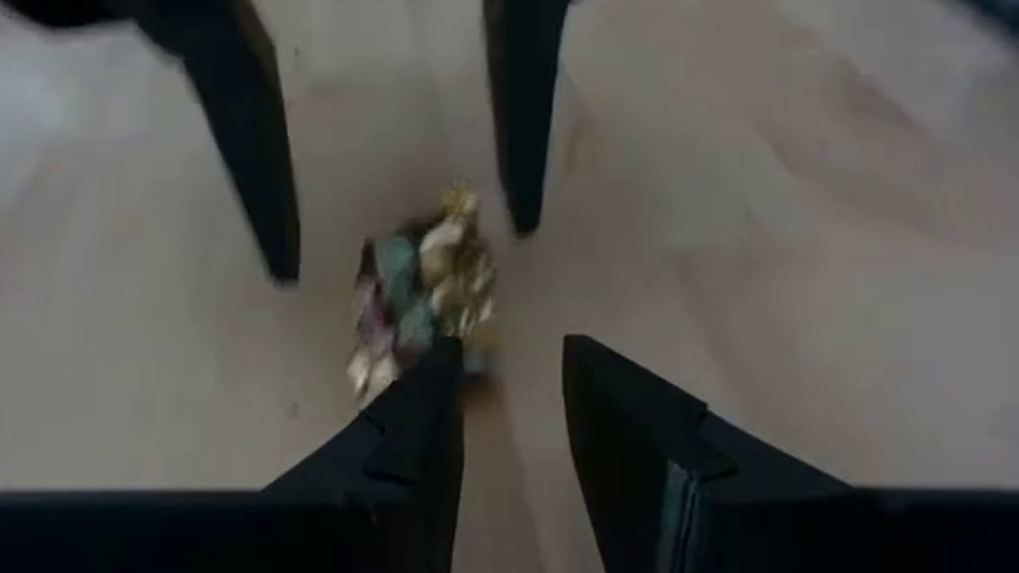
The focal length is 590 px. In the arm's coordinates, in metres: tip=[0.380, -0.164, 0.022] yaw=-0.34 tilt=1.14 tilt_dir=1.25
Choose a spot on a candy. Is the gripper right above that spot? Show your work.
Candy: pixel (421, 302)
Spot straight below the gripper: (504, 420)
Error right in the image: about -0.017 m
Error up in the image: about 0.016 m
Image right, in the arm's axes = (cos(yaw), sin(yaw)) = (cos(-0.34), sin(-0.34)) = (0.943, -0.333)
Image up, in the arm's axes = (-sin(yaw), cos(yaw)) = (0.333, 0.943)
Move = error right * image right + error up * image up = -0.017 * (0.943, -0.333) + 0.016 * (0.333, 0.943) = (-0.011, 0.021) m
New position = tip + move = (0.380, -0.164) + (-0.011, 0.021) = (0.369, -0.143) m
Length of the move = sqrt((-0.011)^2 + 0.021^2) = 0.024 m
Lined up (within 0.02 m)? 0.024 >= 0.02, so no
